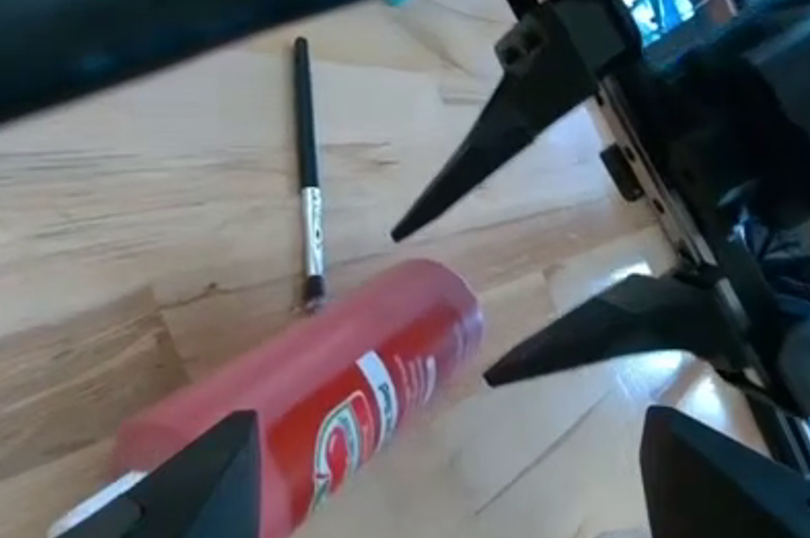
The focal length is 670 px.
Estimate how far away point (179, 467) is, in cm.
8.3
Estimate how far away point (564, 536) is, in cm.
34.1
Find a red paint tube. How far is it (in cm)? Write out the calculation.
Pixel: (336, 380)
Endpoints: (234, 360), (322, 501)
Apparent span = sqrt((322 - 234)**2 + (501 - 360)**2) = 166 px
Physical span ~ 4.6 cm
Distance = focal length * physical span / apparent span = 670 * 4.6 / 166 = 18.6 cm
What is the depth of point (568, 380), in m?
0.396
